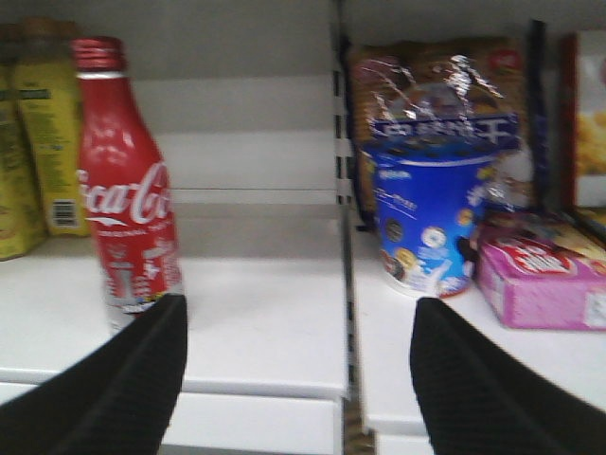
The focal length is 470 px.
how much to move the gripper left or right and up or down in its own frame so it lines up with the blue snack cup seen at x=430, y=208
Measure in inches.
Move the gripper 3.6 inches to the right and 1.7 inches down.
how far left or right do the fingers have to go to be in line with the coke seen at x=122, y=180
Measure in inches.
4.0 inches to the left.
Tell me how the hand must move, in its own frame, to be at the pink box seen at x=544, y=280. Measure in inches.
The hand-frame displacement from the fingertips to the pink box seen at x=544, y=280 is 6.1 inches to the right, 3.0 inches down and 6.3 inches forward.
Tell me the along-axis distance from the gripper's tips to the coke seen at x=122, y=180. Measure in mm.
I'd say 156 millimeters.
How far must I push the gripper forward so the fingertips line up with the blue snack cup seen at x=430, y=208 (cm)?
20.3 centimeters or so.
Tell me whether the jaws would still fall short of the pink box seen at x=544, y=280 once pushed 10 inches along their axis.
No.
